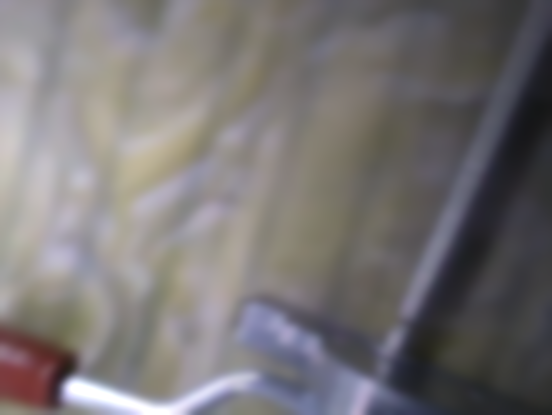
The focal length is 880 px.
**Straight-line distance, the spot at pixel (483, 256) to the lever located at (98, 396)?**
7.3 inches

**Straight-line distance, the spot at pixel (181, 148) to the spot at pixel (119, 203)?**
1.6 inches

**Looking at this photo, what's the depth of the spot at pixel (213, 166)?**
16.8 inches

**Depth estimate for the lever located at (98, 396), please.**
15.9 inches

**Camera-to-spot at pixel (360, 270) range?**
16.5 inches

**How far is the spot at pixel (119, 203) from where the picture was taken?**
17.1 inches

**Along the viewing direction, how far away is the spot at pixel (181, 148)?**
16.8 inches

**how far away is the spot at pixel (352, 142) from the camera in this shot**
16.3 inches

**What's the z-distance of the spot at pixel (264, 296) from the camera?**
16.7 inches

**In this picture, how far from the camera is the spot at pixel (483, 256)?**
16.0 inches

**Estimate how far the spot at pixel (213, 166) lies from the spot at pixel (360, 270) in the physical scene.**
3.4 inches

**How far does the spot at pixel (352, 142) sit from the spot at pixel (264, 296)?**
3.3 inches

